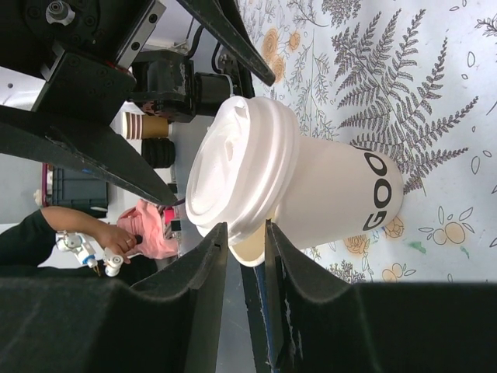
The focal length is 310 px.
**Question:** Would the cup near (324,190) have to move rightward in the image to sit directly above or below the white lid near (245,159)?
**Answer:** no

**Question:** Suppose the cup near (324,190) stays put and the white lid near (245,159) is blown away from it. Would the white lid near (245,159) drift to the right in the photo?
**Answer:** no

